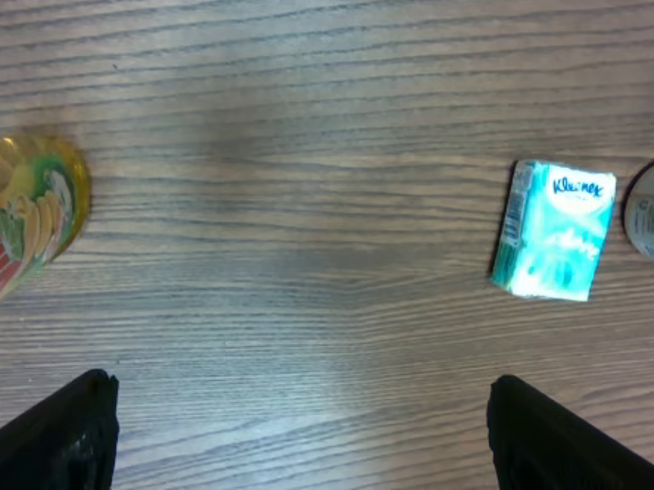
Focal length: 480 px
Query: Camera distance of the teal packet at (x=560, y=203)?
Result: Depth: 10 in.
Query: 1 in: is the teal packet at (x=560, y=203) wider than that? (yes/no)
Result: Yes.
